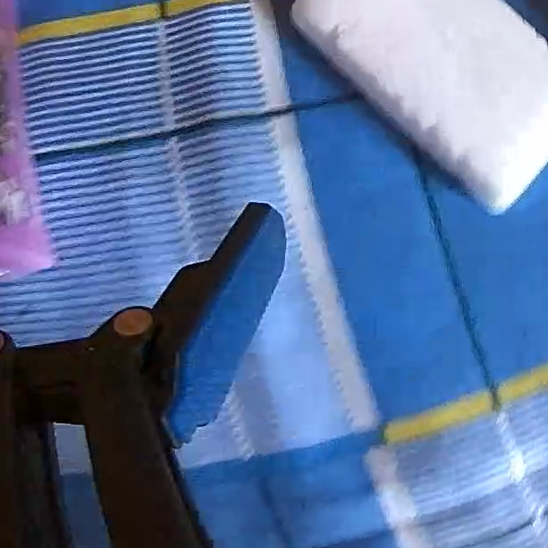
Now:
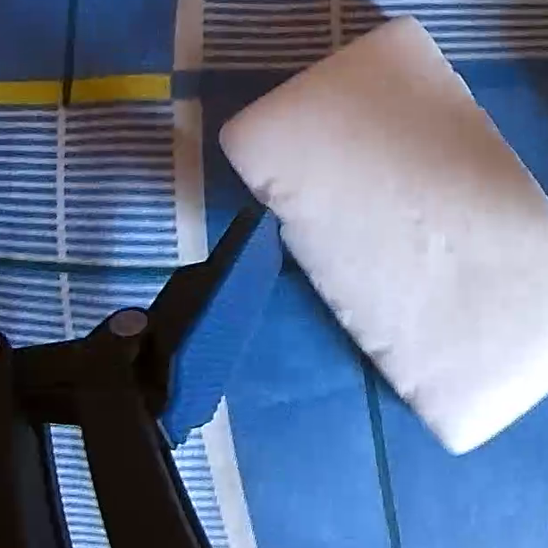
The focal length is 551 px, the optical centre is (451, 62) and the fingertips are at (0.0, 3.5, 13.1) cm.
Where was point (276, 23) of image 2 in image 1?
out of view
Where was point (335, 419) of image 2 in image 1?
[398, 203]
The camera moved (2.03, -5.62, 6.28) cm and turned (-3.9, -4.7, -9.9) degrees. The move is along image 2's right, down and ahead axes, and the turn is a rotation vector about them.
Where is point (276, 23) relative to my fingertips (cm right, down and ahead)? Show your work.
Same point in image 1: out of view, so can't triangulate
Estimated depth: about 14.1 cm
Right of the camera: about -4.7 cm
Down from the camera: about -1.0 cm
From the fingertips = (right, down, depth) - fingertips = (-4.7, -1.0, 14.1) - (0.0, 3.5, 13.1) = (-4.7, -4.5, 1.0) cm
Between the fingers? no
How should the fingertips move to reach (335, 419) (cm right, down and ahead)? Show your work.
Same point in image 1: (398, 203)
Lens distortion: too large to triangulate
Estimated depth: about 11.4 cm
Right of the camera: about -2.9 cm
Down from the camera: about 8.9 cm
From the fingertips = (right, down, depth) - fingertips = (-2.9, 8.9, 11.4) - (0.0, 3.5, 13.1) = (-2.9, 5.4, -1.7) cm
Between the fingers? no
